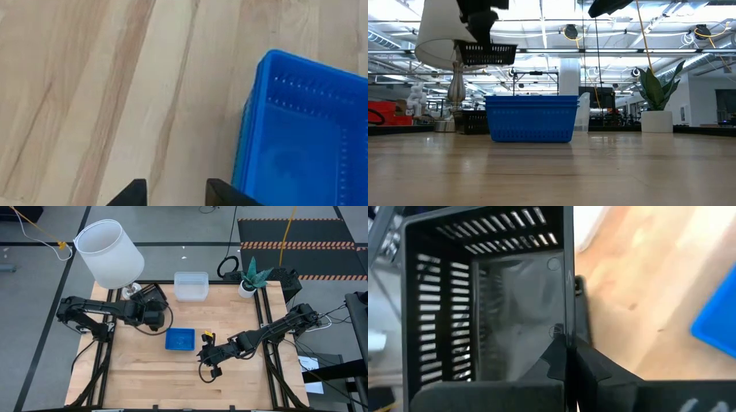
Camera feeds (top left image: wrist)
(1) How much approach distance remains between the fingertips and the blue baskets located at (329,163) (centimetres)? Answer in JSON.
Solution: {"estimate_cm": 17.9}
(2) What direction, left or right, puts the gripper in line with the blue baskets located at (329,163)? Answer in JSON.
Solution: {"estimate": "right"}
